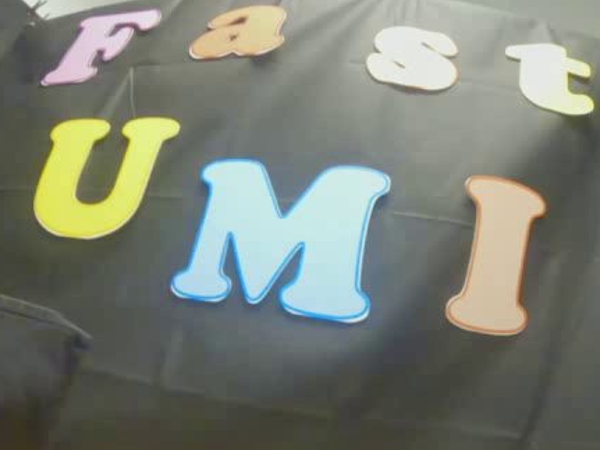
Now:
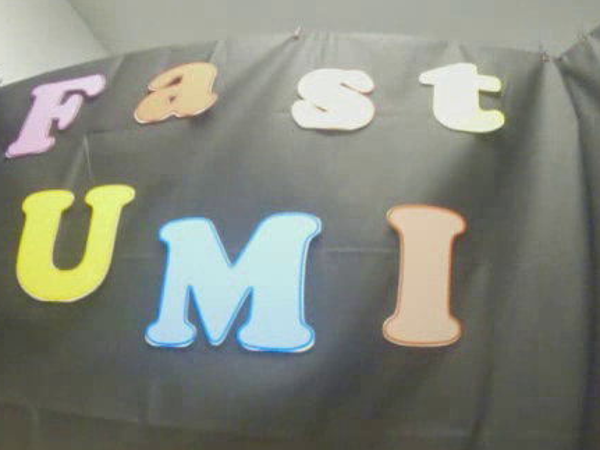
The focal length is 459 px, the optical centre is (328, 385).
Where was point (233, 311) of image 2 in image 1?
[277, 267]
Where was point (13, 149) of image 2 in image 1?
[50, 78]
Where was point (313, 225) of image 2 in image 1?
[381, 183]
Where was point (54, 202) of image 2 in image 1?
[87, 132]
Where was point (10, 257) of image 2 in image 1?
[30, 186]
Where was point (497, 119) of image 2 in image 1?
[586, 104]
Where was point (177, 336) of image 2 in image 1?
[209, 289]
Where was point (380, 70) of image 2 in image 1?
[464, 37]
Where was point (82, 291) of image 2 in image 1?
[105, 229]
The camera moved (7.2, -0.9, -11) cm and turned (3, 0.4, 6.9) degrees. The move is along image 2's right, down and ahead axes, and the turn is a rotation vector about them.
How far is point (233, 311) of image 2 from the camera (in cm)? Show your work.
In image 1: (277, 267)
Lens distortion: too large to triangulate
Estimated depth ~ 88.1 cm
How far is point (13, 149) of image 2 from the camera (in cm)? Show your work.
In image 1: (50, 78)
Lens distortion: too large to triangulate
Estimated depth ~ 95.1 cm
